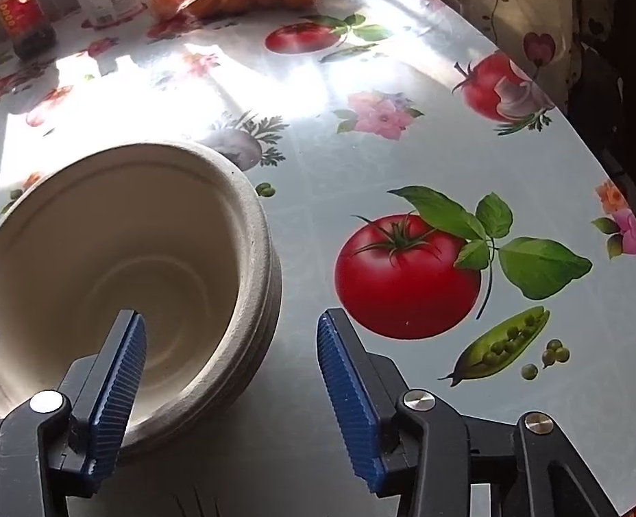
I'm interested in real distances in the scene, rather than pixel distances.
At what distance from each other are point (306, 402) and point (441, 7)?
32.7 cm

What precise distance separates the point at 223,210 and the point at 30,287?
9.8 centimetres

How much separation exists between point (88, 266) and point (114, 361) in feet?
0.350

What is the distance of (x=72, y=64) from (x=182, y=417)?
1.475ft

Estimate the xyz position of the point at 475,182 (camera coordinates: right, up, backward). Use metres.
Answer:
(0.090, 0.039, -0.222)

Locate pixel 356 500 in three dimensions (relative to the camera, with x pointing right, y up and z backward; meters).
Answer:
(0.019, -0.089, -0.139)

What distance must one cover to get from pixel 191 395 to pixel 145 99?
28.4 centimetres

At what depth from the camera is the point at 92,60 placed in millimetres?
375

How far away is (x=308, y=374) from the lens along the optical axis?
17.0 centimetres

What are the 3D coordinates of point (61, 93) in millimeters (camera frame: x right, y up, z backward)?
(-251, 163, -338)

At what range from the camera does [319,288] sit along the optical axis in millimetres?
194

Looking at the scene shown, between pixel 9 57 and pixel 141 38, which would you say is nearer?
pixel 141 38

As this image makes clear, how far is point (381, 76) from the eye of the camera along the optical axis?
0.291 metres

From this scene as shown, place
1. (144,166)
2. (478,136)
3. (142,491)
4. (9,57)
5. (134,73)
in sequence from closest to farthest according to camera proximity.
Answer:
(142,491) < (144,166) < (478,136) < (134,73) < (9,57)

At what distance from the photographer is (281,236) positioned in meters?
0.213

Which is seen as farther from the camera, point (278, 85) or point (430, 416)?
point (278, 85)

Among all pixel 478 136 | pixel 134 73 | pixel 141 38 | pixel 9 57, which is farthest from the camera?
pixel 9 57

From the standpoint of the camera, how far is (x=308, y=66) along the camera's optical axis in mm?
308

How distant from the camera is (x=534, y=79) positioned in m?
0.439

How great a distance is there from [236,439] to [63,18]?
68.9 centimetres

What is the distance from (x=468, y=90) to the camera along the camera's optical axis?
0.889 feet

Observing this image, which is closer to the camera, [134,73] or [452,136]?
[452,136]

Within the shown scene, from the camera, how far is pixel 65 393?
76mm
